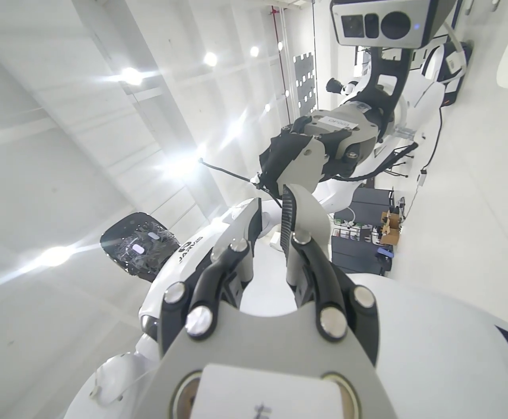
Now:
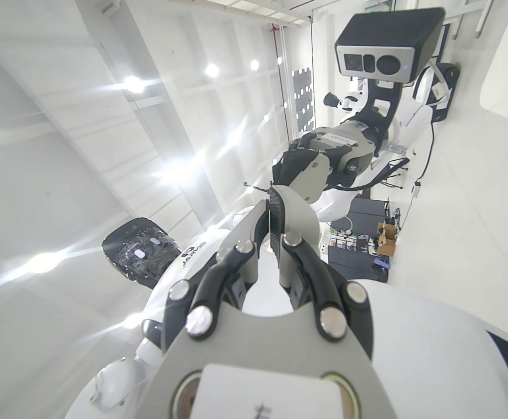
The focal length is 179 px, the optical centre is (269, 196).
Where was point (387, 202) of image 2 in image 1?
[392, 191]
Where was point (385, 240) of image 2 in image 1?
[389, 229]
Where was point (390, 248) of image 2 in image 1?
[394, 237]
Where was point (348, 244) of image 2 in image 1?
[352, 234]
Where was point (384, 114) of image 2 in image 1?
[389, 92]
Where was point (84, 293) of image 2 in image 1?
[96, 285]
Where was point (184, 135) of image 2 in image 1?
[184, 128]
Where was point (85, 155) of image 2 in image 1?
[88, 150]
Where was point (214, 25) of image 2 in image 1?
[211, 10]
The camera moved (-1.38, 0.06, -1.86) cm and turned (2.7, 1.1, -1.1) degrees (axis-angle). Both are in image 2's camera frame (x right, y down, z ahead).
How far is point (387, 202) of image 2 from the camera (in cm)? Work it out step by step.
In image 1: (392, 191)
Lens distortion: small
Without the rotation = (392, 191) rotated by (-2.7, -1.1, 1.1) degrees = (387, 202)
Disparity in x = 387 − 387 = 0 px, too small to triangulate
Estimated depth ≈ 462.2 cm
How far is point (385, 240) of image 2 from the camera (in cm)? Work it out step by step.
In image 1: (389, 229)
Lens distortion: small
Without the rotation = (389, 229) rotated by (-2.7, -1.1, 1.1) degrees = (385, 240)
Disparity in x = 385 − 385 = 0 px, too small to triangulate
Estimated depth ≈ 410.2 cm
